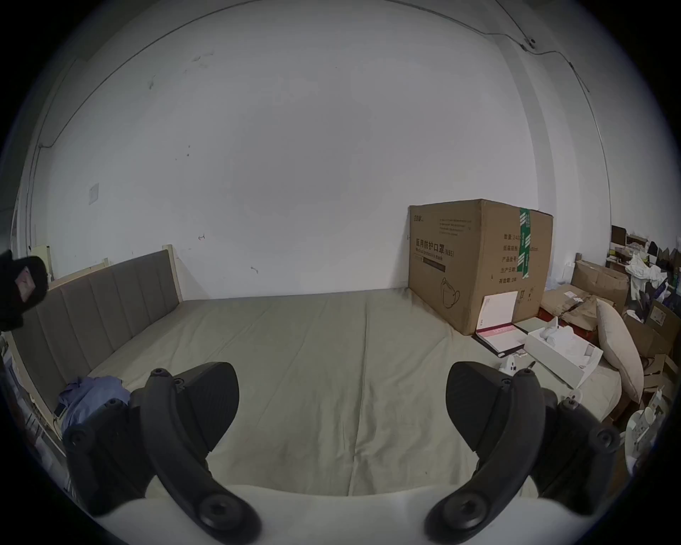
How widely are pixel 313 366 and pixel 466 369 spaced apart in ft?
1.796

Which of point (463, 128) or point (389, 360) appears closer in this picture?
point (389, 360)

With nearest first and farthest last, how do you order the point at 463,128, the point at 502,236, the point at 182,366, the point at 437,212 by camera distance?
the point at 182,366 < the point at 502,236 < the point at 437,212 < the point at 463,128

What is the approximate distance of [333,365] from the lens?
551 millimetres

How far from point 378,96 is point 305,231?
96.1 cm

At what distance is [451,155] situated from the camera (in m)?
1.021

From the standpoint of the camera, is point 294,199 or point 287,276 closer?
point 294,199

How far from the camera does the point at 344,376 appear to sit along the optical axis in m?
0.504

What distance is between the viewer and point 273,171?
0.985 meters

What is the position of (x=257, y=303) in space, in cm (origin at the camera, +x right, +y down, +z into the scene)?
(-44.6, 16.7, 102.1)

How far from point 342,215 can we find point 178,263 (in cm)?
109.0

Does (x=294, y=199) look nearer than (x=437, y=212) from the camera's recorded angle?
No

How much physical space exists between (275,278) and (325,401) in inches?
32.71

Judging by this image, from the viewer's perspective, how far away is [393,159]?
1.020 m

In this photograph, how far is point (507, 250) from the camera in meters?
0.569

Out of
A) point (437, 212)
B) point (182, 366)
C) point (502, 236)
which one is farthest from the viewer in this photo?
point (437, 212)

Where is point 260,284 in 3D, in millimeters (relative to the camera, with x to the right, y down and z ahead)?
(-471, 68, 1128)

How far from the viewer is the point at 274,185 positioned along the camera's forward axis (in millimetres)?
1006

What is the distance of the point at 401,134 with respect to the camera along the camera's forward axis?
98.1 cm

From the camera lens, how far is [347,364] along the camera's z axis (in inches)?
21.84

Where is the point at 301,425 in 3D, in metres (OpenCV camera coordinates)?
(-0.083, 0.329, 0.348)

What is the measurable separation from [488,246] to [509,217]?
155 mm

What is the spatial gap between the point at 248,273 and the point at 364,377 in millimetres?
900
